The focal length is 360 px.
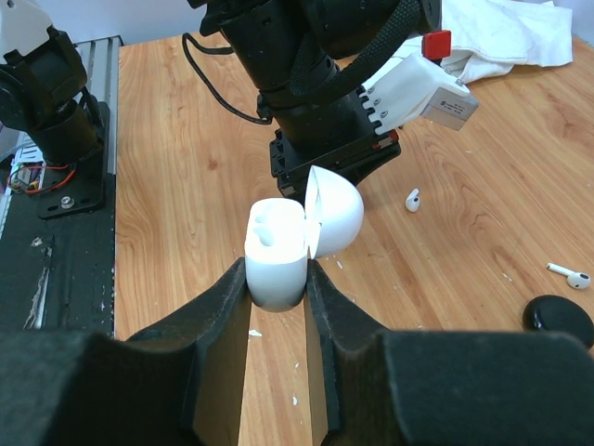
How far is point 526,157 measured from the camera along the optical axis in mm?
413

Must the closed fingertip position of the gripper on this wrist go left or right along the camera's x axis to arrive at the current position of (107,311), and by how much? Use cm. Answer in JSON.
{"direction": "left", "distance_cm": 16.3}

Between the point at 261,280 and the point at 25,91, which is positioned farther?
the point at 25,91

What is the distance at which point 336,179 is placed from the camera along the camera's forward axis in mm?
121

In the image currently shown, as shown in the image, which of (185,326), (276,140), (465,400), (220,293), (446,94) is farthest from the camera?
(276,140)

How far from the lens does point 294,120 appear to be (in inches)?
9.98

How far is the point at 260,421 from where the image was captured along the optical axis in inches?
10.50

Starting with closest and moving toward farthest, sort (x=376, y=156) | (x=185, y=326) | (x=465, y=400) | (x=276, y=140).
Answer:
(x=465, y=400) → (x=185, y=326) → (x=376, y=156) → (x=276, y=140)

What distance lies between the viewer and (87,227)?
382 mm

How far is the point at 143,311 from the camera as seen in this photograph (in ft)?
1.06

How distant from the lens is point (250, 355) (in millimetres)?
296

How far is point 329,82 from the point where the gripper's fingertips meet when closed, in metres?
0.13

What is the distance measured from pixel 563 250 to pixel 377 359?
0.39m

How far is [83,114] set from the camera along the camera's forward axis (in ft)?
1.35

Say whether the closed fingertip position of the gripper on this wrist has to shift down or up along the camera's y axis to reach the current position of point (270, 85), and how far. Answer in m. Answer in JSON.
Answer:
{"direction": "up", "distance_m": 0.108}

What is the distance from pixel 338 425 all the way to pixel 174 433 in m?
0.03

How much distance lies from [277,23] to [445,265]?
0.827ft

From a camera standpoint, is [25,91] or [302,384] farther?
[25,91]

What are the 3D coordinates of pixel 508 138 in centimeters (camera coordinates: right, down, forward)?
(25.9, -9.9, 43.3)

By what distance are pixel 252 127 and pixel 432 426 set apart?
0.47 metres

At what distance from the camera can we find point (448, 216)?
36.9cm

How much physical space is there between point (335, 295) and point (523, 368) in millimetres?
74

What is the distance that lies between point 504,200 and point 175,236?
34.6 centimetres

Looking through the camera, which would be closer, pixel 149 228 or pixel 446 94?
pixel 446 94

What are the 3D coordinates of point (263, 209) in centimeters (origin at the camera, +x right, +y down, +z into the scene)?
(-1.0, -0.4, 12.1)

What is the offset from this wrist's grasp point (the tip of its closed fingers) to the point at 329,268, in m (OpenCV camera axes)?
(0.040, 0.025, 0.192)

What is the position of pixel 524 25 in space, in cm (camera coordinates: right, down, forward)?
(34.4, -29.1, 53.2)
